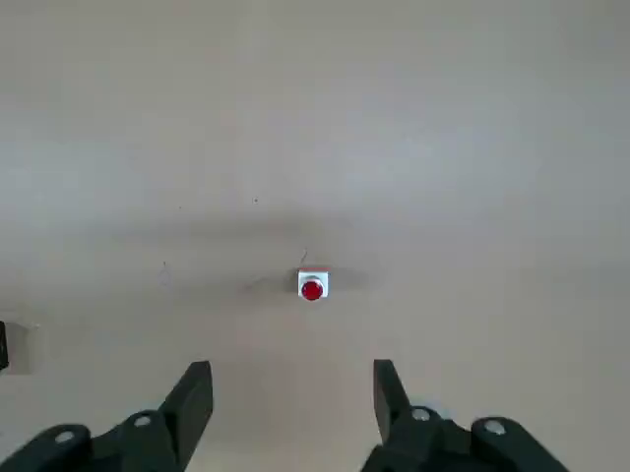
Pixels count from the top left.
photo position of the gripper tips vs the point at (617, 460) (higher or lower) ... Higher
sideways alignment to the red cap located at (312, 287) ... Right by 0.3 centimetres
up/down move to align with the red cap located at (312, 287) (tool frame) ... Down by 3.8 centimetres
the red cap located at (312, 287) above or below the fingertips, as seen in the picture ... Above
